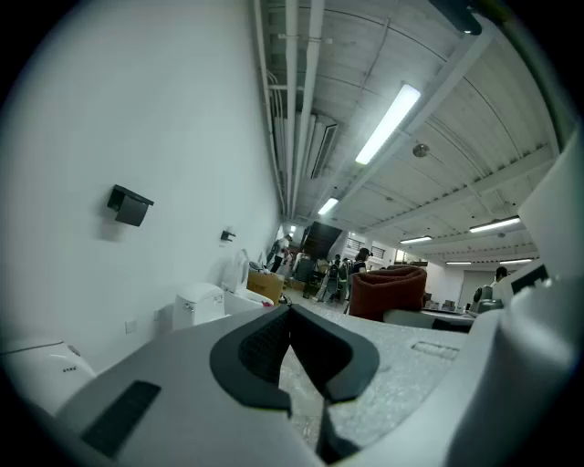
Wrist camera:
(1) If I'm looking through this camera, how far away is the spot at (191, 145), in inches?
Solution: 25.5 inches
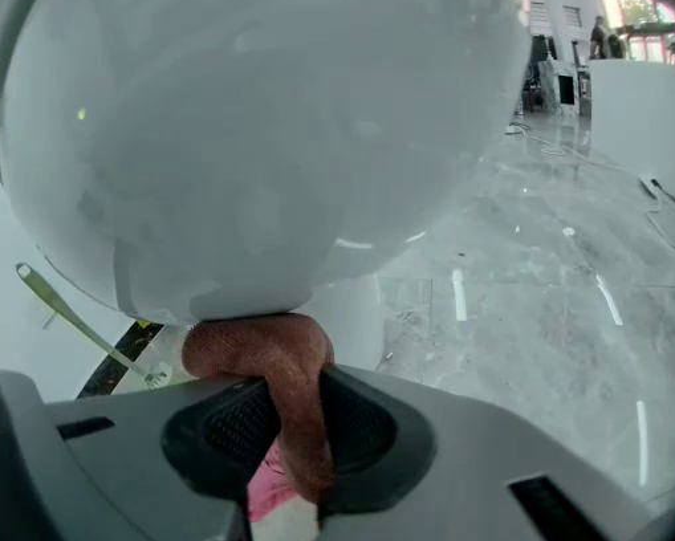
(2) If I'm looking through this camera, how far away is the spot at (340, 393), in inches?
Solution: 3.2 inches
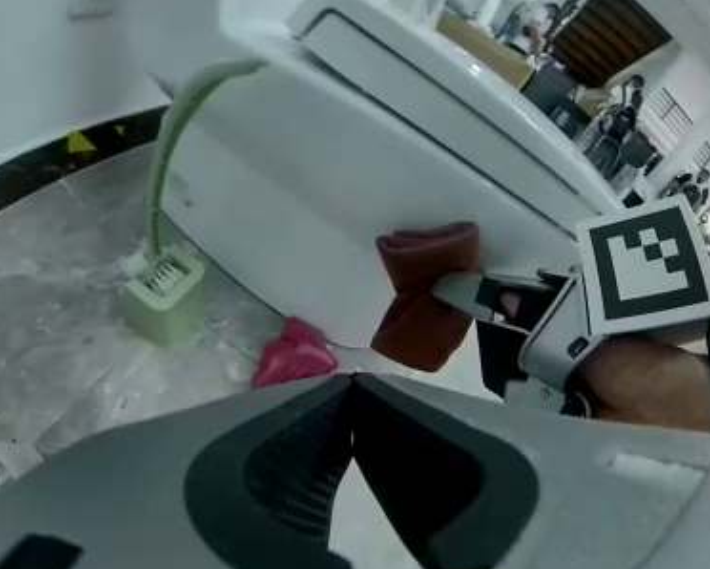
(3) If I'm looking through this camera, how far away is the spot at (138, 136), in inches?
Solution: 20.3 inches
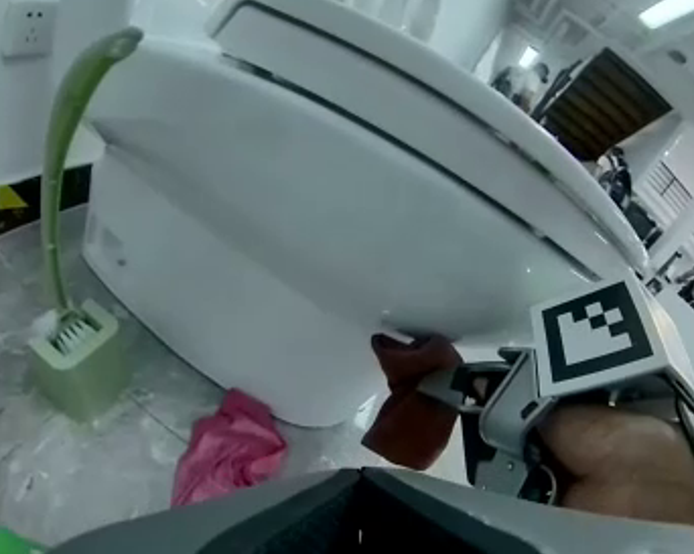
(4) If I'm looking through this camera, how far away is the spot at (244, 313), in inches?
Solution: 13.9 inches
